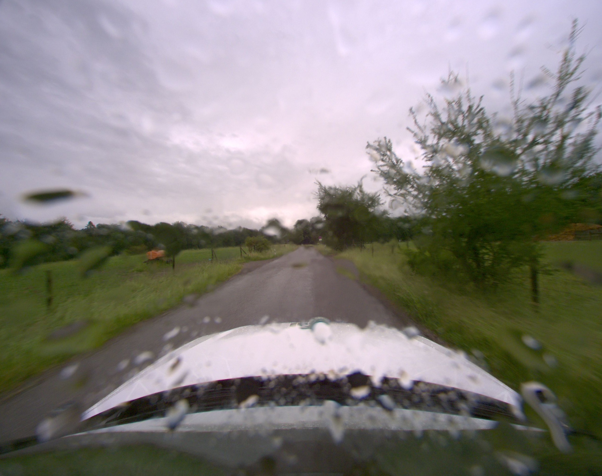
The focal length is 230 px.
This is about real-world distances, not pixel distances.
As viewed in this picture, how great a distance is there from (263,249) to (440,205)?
75.8ft

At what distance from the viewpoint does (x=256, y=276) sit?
993 cm

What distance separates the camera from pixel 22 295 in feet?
32.4

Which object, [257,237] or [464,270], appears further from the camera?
[257,237]

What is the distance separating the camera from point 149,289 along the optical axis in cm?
745

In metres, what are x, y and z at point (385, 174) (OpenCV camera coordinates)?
(2.21, -1.68, 6.22)

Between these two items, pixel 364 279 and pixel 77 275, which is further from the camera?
pixel 77 275

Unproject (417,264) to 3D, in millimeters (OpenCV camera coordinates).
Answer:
(3730, 906, 7508)

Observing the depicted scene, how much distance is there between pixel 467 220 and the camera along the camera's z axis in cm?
462

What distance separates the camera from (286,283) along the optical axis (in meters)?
7.83

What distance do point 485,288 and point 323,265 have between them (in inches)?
331

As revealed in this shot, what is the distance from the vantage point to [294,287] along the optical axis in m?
7.03

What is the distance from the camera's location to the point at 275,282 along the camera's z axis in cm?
793

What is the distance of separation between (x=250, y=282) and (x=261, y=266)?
7.53 m

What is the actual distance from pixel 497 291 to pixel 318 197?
2008 centimetres

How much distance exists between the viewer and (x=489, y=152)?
3821 millimetres

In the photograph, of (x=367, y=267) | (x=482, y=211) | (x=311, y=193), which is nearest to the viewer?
(x=482, y=211)

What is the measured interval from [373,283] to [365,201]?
17.8 metres

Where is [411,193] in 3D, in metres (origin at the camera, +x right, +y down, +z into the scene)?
(3.07, -1.21, 6.49)

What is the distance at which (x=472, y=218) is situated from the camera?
4.56 metres

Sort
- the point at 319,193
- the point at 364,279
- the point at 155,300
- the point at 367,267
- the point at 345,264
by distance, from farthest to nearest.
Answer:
the point at 319,193 > the point at 345,264 > the point at 367,267 > the point at 364,279 > the point at 155,300

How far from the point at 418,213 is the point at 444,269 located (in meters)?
1.53

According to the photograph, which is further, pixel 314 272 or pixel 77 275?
pixel 77 275
